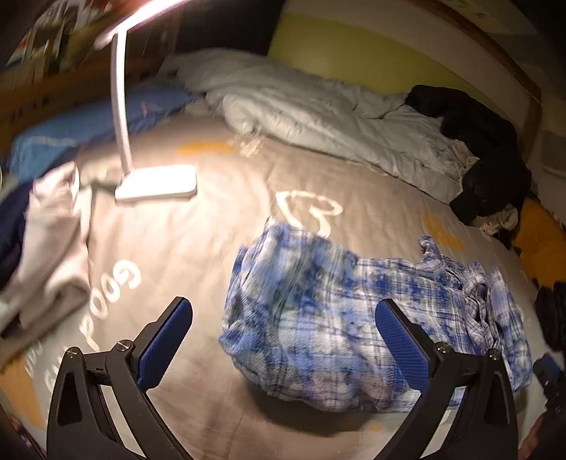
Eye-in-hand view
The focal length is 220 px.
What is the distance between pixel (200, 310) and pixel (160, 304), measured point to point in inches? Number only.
1.5
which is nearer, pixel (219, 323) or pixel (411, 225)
pixel (219, 323)
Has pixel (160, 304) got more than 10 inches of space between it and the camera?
no
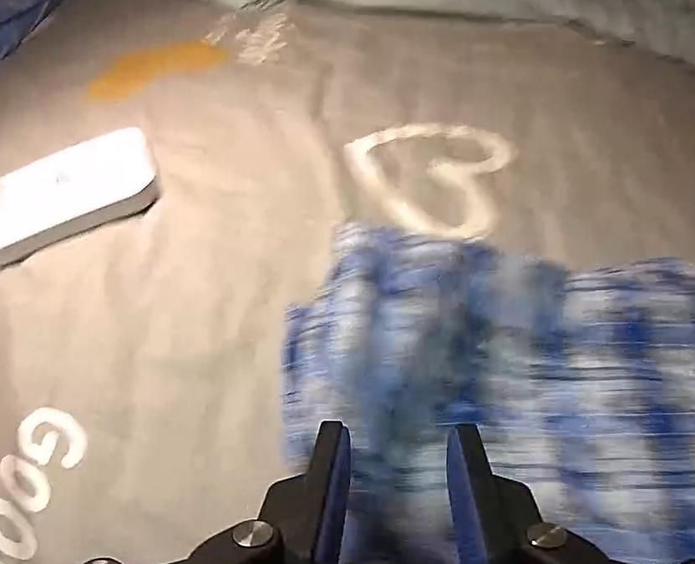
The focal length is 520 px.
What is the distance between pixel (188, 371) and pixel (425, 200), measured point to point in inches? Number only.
6.9
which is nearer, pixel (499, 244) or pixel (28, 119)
pixel (499, 244)
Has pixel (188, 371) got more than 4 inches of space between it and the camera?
yes
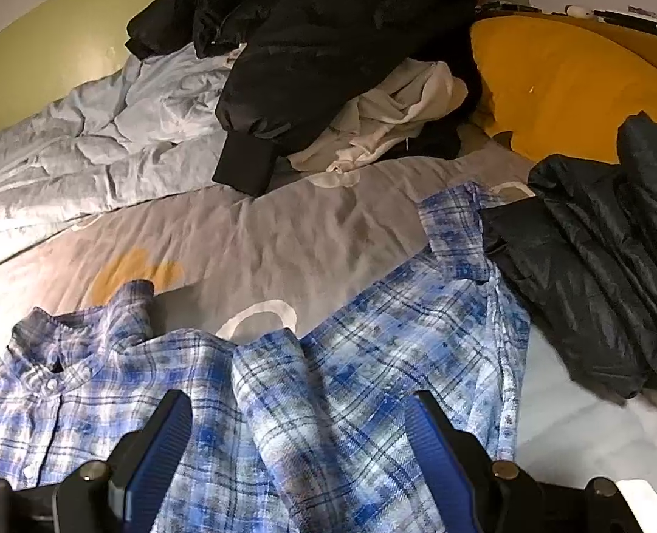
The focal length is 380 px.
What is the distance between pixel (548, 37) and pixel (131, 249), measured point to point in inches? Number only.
27.0
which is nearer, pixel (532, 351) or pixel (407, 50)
pixel (532, 351)
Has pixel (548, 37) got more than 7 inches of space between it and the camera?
yes
